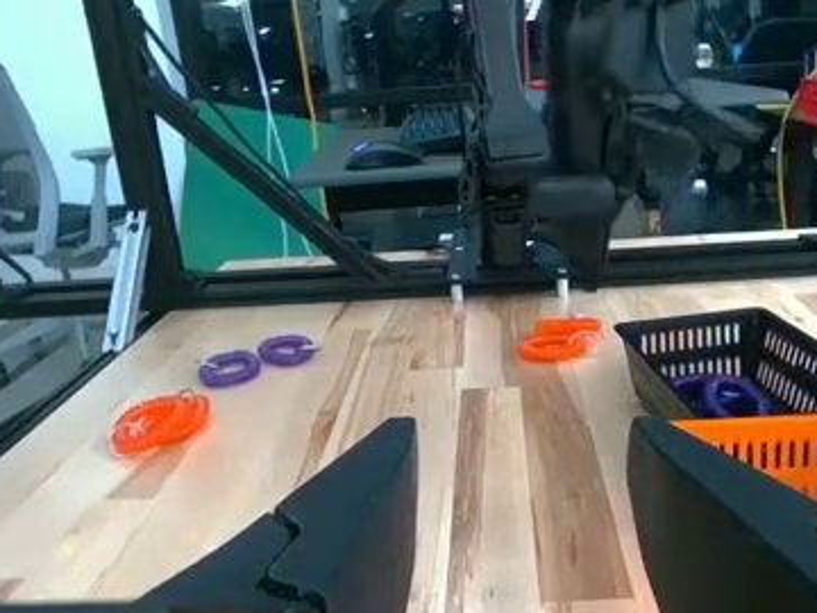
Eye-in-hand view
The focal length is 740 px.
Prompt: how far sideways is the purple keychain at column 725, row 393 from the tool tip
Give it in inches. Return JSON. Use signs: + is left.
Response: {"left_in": -6.3}

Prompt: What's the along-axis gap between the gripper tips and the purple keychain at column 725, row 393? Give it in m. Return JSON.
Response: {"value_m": 0.332}

